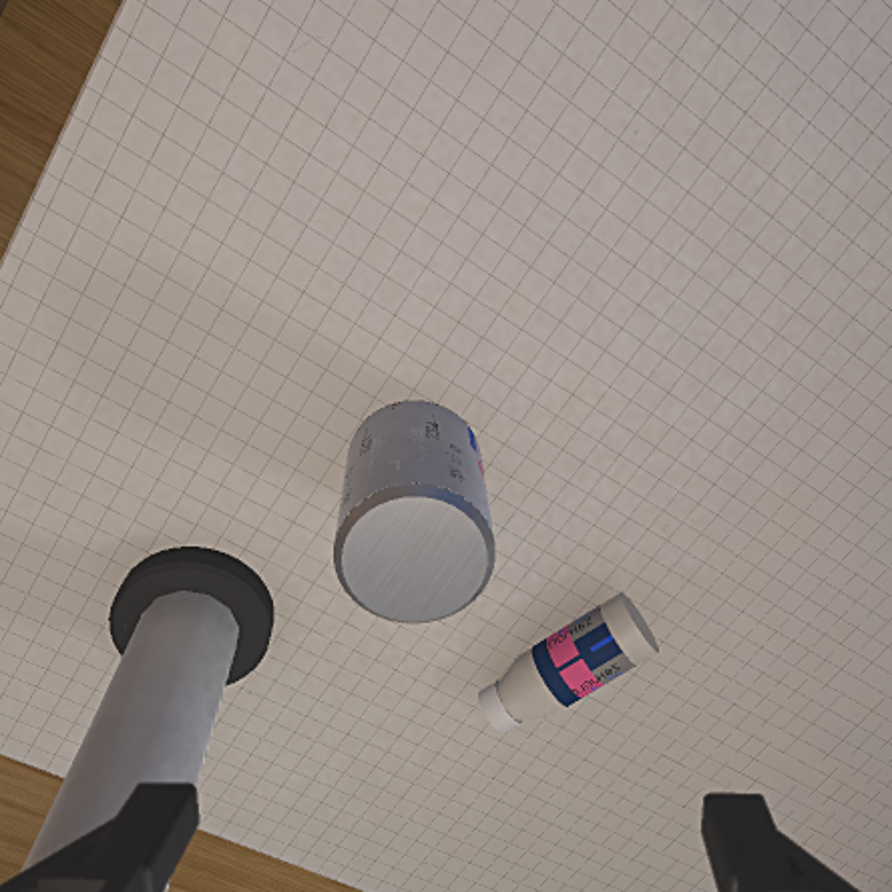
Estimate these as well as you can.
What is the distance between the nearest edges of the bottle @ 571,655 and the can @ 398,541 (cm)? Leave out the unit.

10.1

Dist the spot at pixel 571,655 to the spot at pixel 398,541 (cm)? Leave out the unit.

17.4

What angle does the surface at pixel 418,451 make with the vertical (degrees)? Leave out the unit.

0

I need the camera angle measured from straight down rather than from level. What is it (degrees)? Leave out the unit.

24

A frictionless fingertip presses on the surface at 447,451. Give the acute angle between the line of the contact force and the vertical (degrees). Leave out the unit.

90

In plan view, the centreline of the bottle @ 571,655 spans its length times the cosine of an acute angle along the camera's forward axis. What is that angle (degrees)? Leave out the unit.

58

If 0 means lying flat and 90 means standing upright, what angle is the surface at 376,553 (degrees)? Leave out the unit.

0

